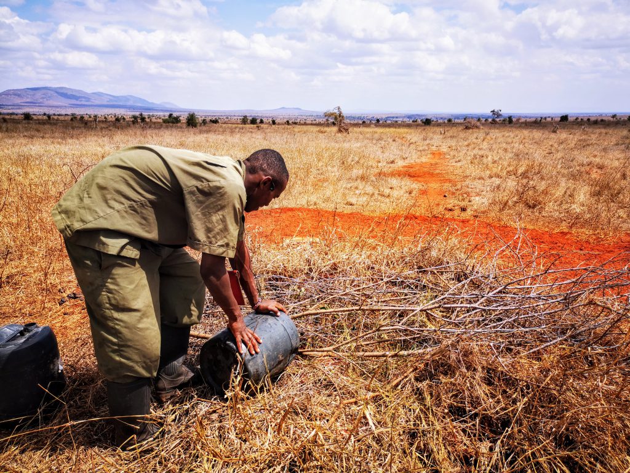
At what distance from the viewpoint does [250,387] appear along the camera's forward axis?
86.2 inches

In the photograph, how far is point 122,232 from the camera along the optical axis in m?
1.64

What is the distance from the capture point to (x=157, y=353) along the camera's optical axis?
180 cm

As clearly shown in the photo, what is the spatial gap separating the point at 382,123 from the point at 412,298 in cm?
6240

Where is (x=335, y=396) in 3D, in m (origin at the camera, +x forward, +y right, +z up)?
(2.17, 0.12, -0.97)

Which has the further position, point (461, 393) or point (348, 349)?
point (348, 349)

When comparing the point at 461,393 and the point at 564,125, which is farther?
the point at 564,125

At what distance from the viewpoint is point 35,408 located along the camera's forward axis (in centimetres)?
205

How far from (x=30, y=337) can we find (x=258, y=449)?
1.44 meters

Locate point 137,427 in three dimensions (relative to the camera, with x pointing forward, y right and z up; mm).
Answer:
(1855, -919, -986)

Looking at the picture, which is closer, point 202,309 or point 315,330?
point 202,309

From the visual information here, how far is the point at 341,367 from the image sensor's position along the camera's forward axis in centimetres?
243

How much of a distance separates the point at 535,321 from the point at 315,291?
1746 millimetres

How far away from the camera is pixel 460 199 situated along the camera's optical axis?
7594mm

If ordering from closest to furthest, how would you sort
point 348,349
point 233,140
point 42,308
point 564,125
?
point 348,349 < point 42,308 < point 233,140 < point 564,125

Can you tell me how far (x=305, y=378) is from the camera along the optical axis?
2.31 m

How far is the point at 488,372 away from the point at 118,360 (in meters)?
2.21

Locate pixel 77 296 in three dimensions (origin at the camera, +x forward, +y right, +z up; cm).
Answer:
(355, -236, -59)

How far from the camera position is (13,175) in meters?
7.05

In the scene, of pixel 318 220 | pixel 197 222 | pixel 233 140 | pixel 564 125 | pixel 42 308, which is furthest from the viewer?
pixel 564 125

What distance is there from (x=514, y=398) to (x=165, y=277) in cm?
221

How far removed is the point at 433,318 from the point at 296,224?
3298 mm

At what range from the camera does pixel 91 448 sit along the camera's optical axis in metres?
1.88
